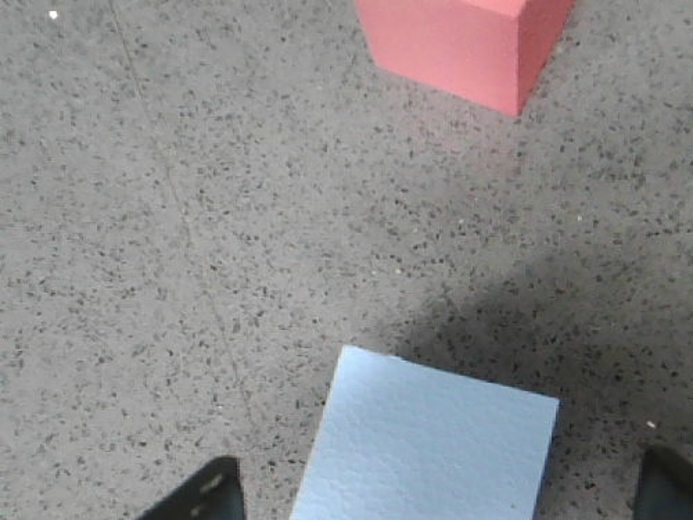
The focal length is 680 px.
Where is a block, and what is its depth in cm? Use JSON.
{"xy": [476, 49], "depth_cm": 22.9}
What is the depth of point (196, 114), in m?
0.276
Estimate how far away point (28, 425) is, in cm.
25.3
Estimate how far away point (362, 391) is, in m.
0.183
